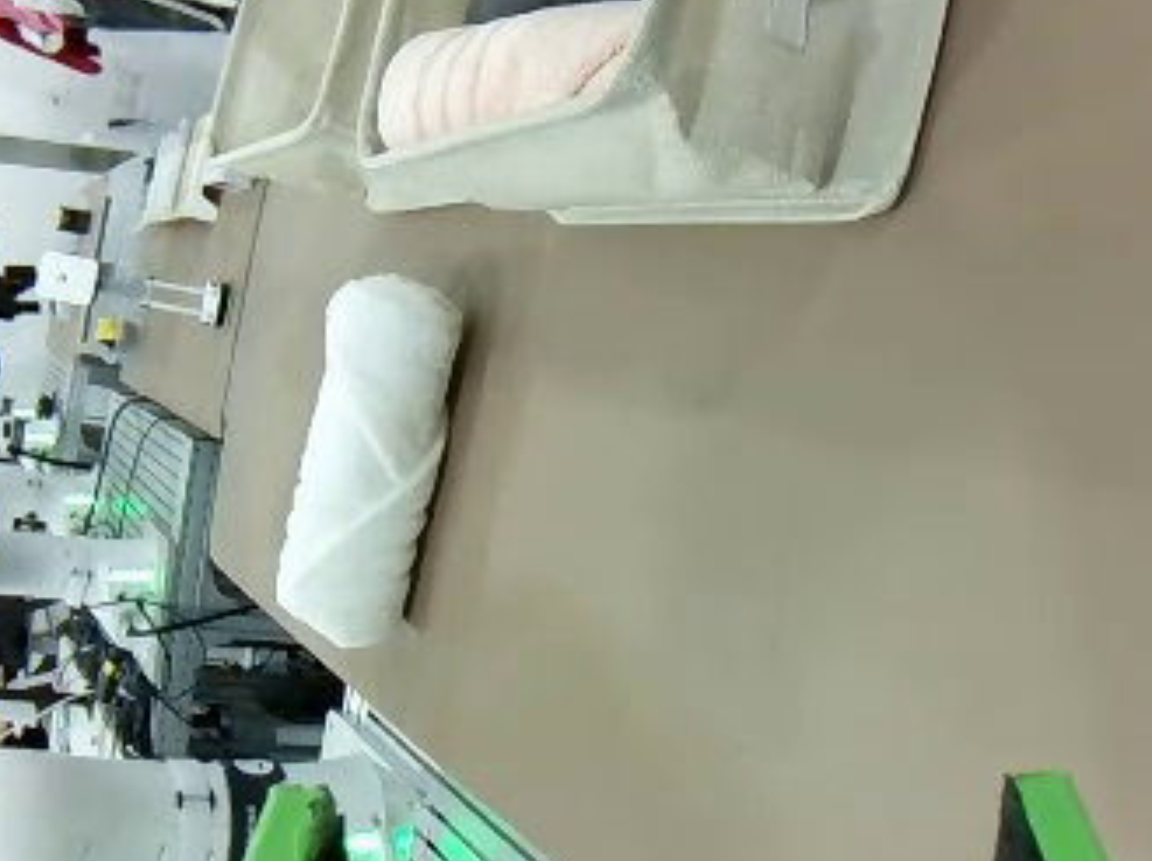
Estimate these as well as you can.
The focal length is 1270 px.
Q: Estimate the width of the white towel at <376, 460>: is it below 4cm?
[A] Yes [B] No
A: B
Q: camera fixed. does the white towel at <376, 460> move left or right to get centred horizontally?
[A] right [B] left
A: A
Q: To put the cream-pink towel at <505, 71> at the white towel at <376, 460>, which way in the frame must it move? Select up or down.
[A] down [B] up
A: A
